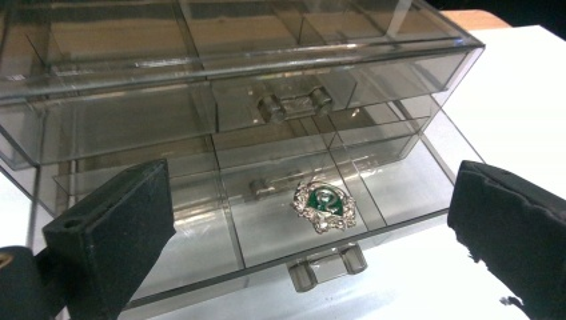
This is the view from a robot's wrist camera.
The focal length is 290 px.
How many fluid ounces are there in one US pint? There are 16 US fluid ounces in one US pint.
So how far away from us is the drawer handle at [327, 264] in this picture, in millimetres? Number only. 126
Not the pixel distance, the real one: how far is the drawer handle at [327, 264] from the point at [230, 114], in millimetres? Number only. 79
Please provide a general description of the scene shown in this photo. A transparent, smoke-tinted plastic organiser with divided drawers stands on a white surface, and its lower drawer is pulled out. A silver-coloured ornament with a green centre lies in one of the compartments. Two dark gripper fingers are visible at the left and right edges of the view.
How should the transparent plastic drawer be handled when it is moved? Gently, by its handle, without forcing it.
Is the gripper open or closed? It is open.
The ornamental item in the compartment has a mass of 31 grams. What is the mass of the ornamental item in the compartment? The ornamental item has a mass of 31 grams.
